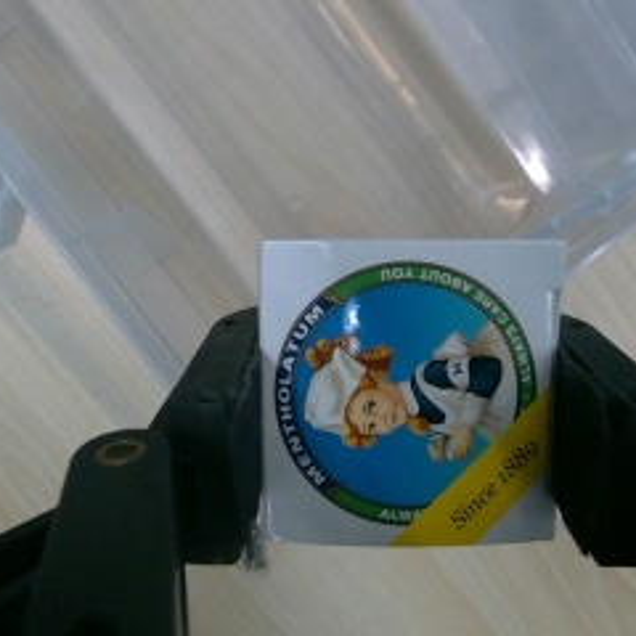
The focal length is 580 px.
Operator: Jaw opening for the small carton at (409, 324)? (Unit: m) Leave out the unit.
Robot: 0.043
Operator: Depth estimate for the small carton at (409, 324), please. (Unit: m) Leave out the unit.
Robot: 0.086
